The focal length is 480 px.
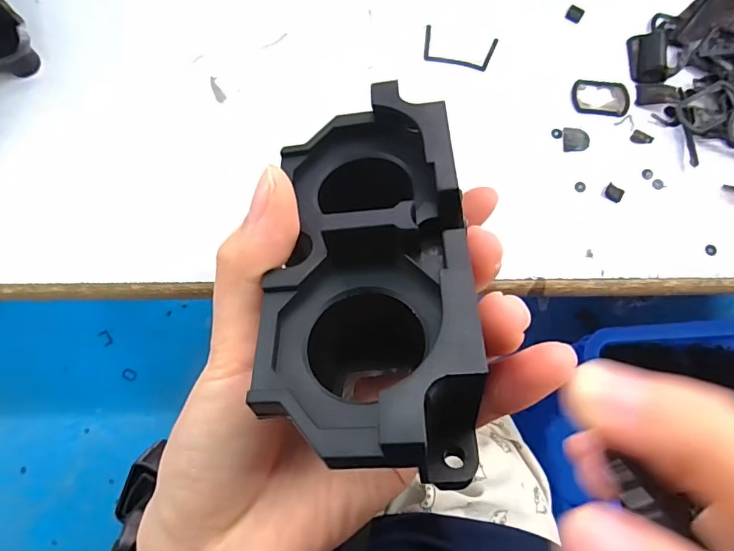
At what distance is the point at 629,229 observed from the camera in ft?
0.644

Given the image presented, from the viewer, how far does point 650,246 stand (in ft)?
0.641

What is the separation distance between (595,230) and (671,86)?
76 mm

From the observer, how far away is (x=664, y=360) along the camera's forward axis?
758 mm

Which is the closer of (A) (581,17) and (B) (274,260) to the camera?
(B) (274,260)

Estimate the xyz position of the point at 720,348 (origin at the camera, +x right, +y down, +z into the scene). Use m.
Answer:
(0.533, 0.110, 0.719)

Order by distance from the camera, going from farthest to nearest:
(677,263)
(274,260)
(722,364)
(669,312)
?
(669,312), (722,364), (677,263), (274,260)

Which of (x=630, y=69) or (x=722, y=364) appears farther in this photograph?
(x=722, y=364)

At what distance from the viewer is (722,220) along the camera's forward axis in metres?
0.199

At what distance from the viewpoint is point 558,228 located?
19.6 cm

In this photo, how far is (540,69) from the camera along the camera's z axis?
0.690 feet

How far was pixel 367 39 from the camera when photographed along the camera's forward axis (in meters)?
0.213

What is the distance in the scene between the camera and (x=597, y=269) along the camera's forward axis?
19.2cm

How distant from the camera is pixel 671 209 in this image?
0.653 ft

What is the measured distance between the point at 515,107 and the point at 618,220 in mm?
65

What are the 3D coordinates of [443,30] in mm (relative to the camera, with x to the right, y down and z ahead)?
(34, -110, 213)

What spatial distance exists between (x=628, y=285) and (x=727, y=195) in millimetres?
60

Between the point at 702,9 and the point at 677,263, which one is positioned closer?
the point at 677,263

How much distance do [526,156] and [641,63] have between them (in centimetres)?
6.8

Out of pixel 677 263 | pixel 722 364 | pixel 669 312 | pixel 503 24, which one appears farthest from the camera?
pixel 669 312

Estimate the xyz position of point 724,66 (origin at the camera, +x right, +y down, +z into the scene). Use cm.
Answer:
(15.7, -9.2, 20.9)

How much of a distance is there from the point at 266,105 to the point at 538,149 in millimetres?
117

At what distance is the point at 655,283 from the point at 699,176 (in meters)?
0.052
